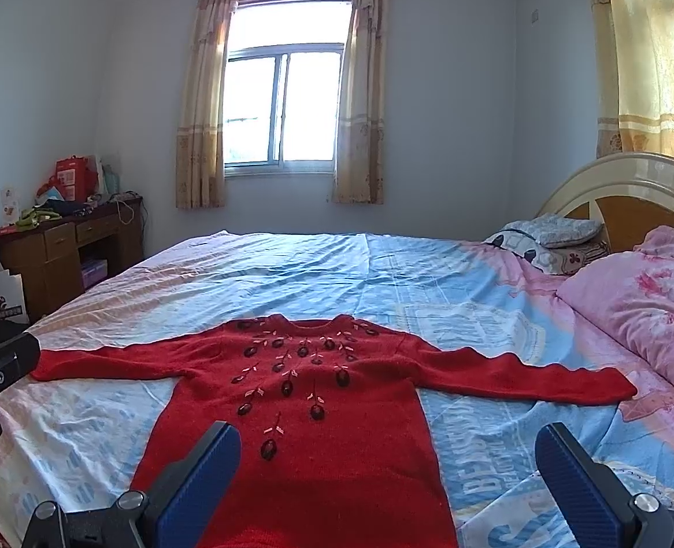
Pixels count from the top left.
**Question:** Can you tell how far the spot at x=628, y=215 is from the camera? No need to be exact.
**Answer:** 1.02m

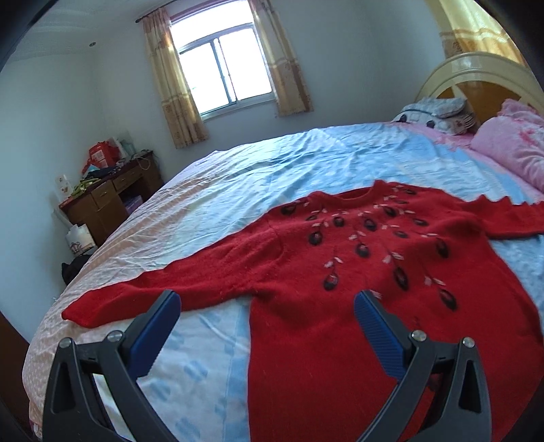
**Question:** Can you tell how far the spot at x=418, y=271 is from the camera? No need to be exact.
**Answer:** 0.19m

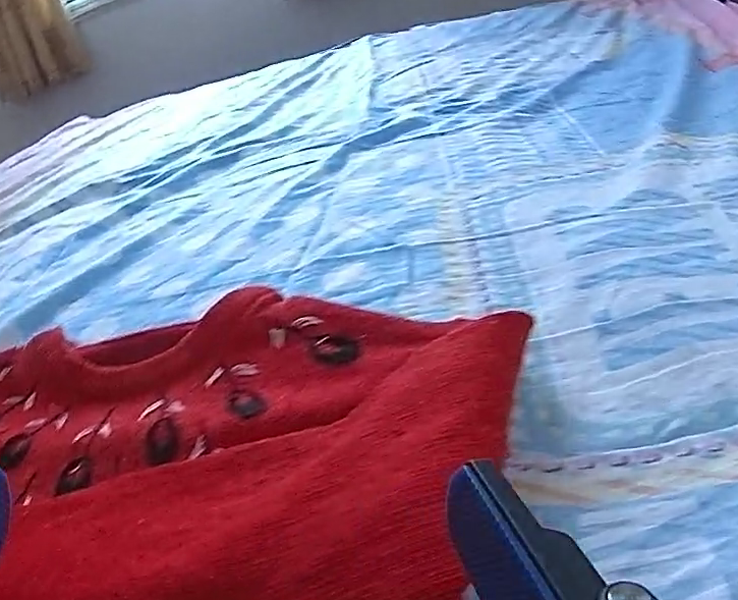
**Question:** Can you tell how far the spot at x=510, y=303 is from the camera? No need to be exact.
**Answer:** 0.31m

